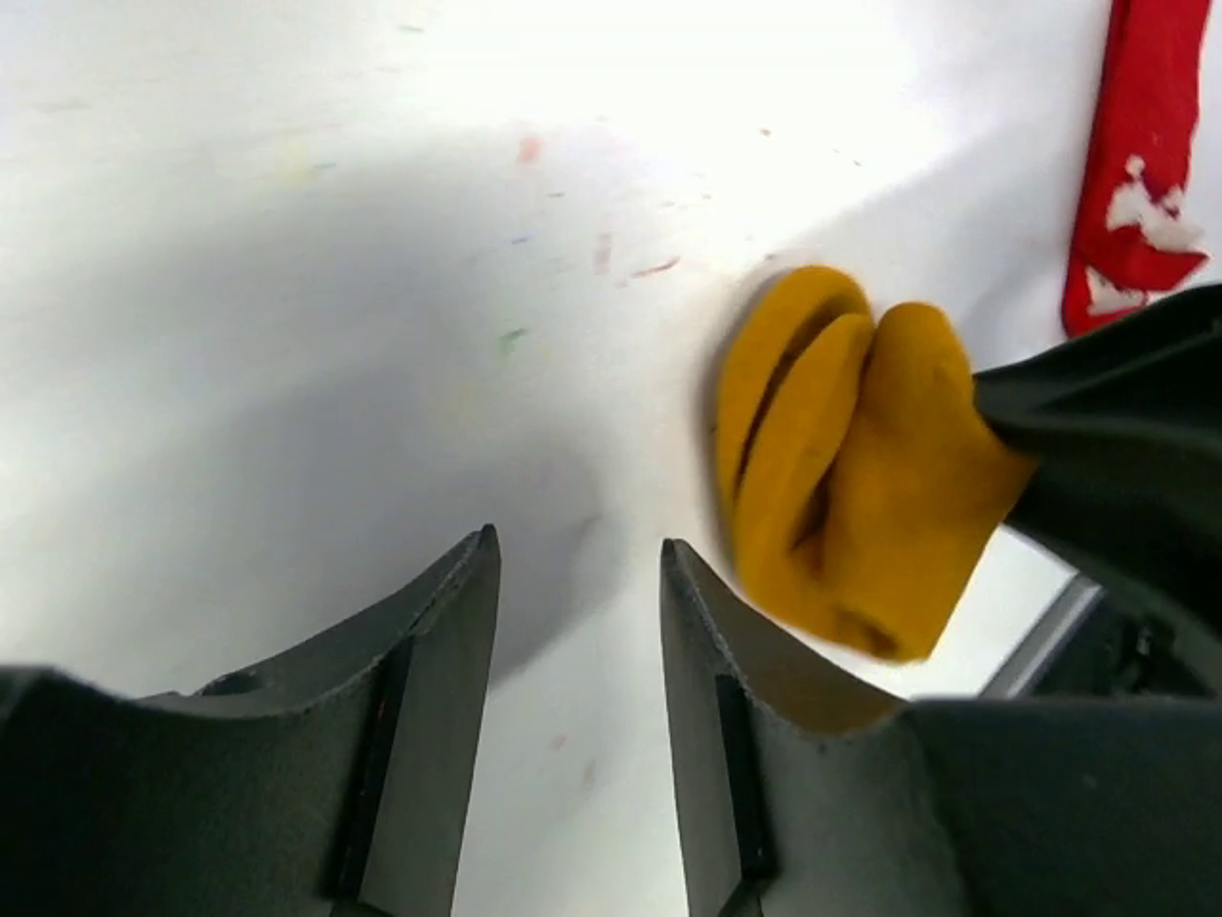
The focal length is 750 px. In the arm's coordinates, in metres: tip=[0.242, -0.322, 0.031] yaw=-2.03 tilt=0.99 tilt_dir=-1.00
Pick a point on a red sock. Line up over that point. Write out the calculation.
Red sock: pixel (1131, 249)
Spot straight below the gripper: (524, 536)
Error right in the image ≈ 0.272 m
Error up in the image ≈ 0.095 m
Image right, in the arm's axes = (cos(yaw), sin(yaw)) = (cos(-2.03), sin(-2.03)) = (-0.443, -0.896)
Image up, in the arm's axes = (-sin(yaw), cos(yaw)) = (0.896, -0.443)
Move = error right × image right + error up × image up = 0.272 × (-0.443, -0.896) + 0.095 × (0.896, -0.443) = (-0.035, -0.286) m
New position = tip + move = (0.242, -0.322) + (-0.035, -0.286) = (0.207, -0.608) m
Distance to move = √((-0.035)² + (-0.286)²) = 0.288 m
Lined up before the move (within 0.02 m)? 0.288 ≥ 0.02, so no
